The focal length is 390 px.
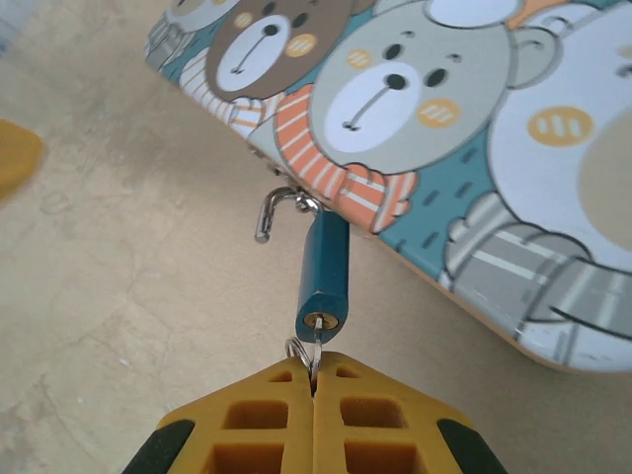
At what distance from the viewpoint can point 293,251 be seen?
0.559ft

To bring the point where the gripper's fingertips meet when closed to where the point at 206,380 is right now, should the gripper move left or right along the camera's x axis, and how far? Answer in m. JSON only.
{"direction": "left", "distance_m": 0.050}

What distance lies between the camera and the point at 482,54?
0.072 m

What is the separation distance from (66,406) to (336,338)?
0.168m

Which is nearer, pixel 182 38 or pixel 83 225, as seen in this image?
pixel 182 38

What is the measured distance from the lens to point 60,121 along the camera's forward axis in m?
0.342

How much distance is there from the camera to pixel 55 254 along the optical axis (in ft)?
0.885

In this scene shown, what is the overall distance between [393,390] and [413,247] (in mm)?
29

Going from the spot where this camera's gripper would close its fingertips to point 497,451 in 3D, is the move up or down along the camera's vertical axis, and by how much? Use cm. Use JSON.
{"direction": "down", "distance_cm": 2.7}

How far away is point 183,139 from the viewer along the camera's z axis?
0.240 metres

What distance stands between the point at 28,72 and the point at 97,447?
43.4 centimetres

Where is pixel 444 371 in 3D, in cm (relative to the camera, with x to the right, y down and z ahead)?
(4.1, 4.4, 12.5)

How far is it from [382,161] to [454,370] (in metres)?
0.082

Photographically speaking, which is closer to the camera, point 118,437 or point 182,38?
point 182,38

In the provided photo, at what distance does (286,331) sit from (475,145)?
0.114 m

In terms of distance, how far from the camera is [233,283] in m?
0.182

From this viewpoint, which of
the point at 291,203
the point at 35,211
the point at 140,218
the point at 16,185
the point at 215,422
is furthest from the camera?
the point at 35,211

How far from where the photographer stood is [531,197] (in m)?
0.059

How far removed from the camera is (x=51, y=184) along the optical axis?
310mm

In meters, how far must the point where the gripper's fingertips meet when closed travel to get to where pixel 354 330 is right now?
0.053

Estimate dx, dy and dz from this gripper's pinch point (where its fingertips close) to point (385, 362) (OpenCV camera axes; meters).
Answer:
(0.023, 0.009, 0.042)

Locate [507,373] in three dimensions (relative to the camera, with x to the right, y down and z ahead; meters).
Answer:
(0.058, 0.042, 0.117)

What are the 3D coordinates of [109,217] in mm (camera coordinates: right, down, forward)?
(-137, -12, 252)

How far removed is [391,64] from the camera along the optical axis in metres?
0.083

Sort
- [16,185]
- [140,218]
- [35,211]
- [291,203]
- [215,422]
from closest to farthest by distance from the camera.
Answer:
[215,422], [16,185], [291,203], [140,218], [35,211]

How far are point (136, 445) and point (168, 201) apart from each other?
0.127 metres

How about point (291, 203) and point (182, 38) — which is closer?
point (182, 38)
